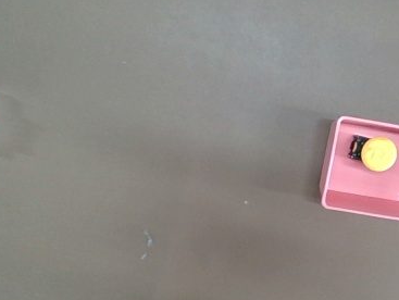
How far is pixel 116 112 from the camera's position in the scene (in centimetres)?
56.4

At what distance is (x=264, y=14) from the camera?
52.7 cm

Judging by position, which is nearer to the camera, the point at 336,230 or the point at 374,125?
the point at 374,125

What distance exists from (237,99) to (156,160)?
0.434 feet

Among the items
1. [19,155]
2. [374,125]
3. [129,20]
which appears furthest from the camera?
[19,155]

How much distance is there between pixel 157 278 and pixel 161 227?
7.4 cm

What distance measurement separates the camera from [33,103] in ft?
1.888

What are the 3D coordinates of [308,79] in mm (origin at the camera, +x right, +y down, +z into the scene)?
(139, -89, 530)

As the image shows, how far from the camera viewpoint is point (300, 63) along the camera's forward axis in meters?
0.529

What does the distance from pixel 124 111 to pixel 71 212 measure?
15.7 cm

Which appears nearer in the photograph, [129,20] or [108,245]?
[129,20]

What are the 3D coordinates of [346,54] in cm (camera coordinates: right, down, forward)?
(18.6, -12.1, 52.0)

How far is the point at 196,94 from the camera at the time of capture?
1.801ft

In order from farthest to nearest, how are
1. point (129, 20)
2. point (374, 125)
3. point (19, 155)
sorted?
point (19, 155)
point (129, 20)
point (374, 125)

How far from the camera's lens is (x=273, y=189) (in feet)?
1.812

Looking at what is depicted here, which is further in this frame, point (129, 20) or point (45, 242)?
point (45, 242)

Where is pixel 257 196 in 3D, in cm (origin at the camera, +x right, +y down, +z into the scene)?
(7.7, 6.2, 55.6)

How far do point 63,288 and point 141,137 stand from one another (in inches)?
9.57

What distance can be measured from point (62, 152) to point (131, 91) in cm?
12.4

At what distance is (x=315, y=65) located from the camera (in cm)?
52.7

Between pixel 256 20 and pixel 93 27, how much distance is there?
0.203 metres

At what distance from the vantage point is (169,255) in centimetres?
58.0

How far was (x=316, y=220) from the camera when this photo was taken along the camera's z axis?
550 mm
